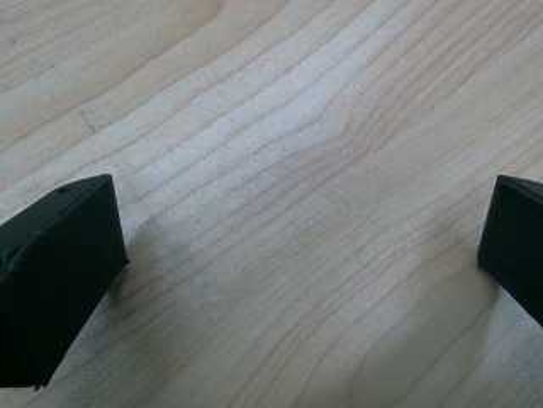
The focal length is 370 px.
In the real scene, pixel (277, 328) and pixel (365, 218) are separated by 4.1 cm, point to point.
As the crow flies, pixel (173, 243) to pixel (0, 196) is 5.4 cm.
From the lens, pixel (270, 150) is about 11.5 cm away.
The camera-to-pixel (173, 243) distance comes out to 10.9 cm.
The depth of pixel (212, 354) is 9.9 cm.
